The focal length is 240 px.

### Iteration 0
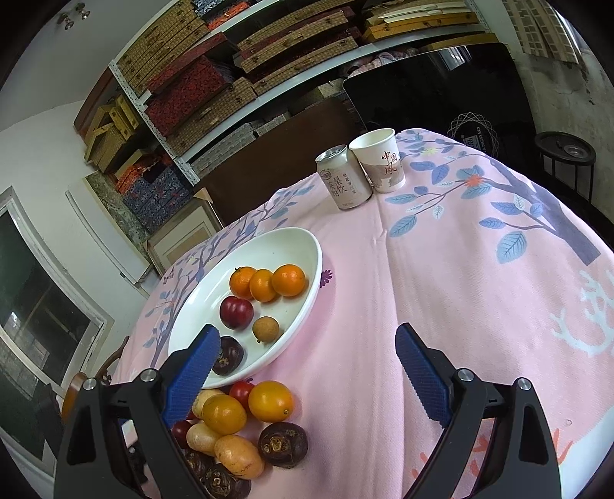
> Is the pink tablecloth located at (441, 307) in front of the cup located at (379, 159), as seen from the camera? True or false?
True
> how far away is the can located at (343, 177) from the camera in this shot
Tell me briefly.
Somewhere near 13.0 inches.
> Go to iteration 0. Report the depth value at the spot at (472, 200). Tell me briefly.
8.2 inches, roughly.
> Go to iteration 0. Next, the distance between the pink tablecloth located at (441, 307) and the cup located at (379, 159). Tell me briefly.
Around 8.7 inches.

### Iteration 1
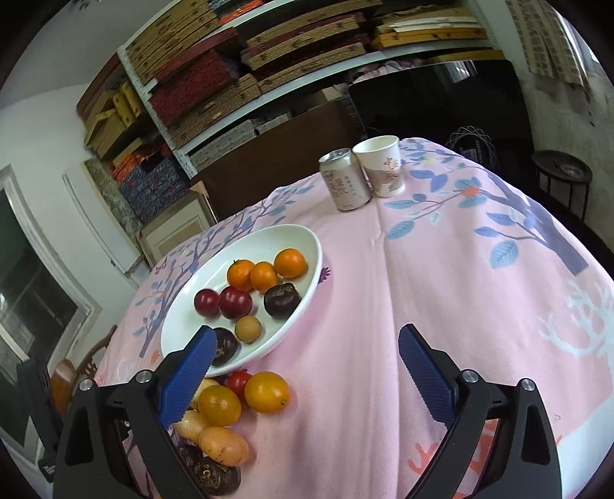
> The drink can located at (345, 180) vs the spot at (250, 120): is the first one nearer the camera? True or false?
True
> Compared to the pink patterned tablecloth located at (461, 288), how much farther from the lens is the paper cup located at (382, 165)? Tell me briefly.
I'd say 5.4 inches.
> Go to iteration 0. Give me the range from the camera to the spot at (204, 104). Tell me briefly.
Looks like 34.8 inches.
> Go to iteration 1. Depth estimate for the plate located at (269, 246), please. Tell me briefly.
It's about 14.8 inches away.
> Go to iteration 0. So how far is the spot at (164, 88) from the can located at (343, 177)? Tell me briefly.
Straight line: 43.5 inches.
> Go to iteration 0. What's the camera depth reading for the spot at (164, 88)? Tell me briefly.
Around 29.1 inches.
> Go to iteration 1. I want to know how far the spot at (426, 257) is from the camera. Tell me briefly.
Somewhere near 8.7 inches.
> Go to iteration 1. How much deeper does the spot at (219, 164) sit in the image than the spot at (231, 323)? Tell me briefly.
The gap is 32.1 inches.
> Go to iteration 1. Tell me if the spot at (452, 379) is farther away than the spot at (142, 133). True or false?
False
